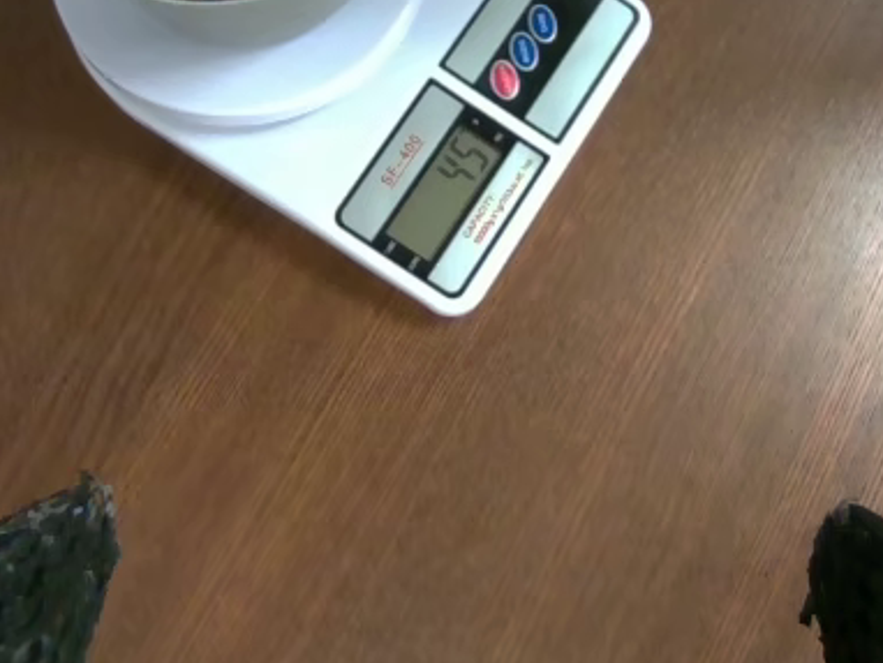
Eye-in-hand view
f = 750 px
**Question:** Let me know the depth of the scale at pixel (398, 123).
A) 28.6 cm
B) 13.2 cm
**Answer:** A)

**Question:** how much left or right till im lined up with the scale
A) right by 2.9 cm
B) left by 2.9 cm
**Answer:** B)

